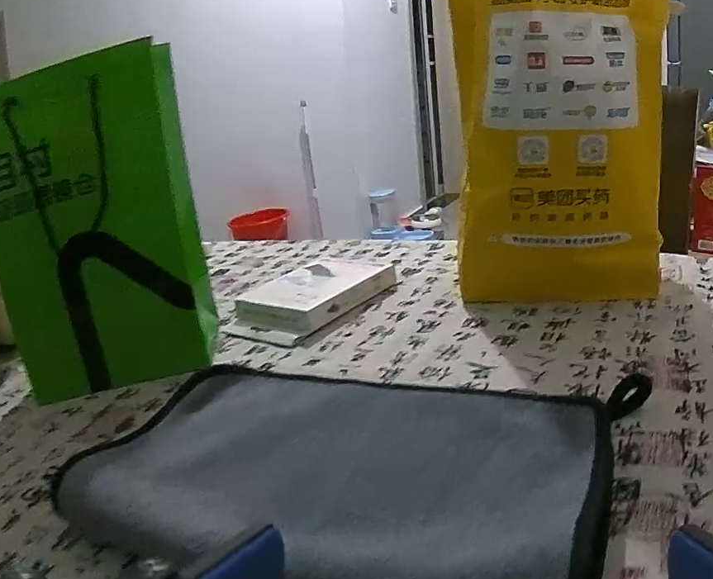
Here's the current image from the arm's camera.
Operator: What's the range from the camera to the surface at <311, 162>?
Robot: 10.0 feet
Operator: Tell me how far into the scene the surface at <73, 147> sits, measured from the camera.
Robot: 1.4 feet
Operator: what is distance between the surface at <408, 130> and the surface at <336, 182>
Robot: 2.4 feet
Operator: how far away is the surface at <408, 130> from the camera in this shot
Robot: 11.4 feet
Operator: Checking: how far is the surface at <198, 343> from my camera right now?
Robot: 1.6 feet
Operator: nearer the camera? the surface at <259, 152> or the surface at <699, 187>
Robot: the surface at <699, 187>
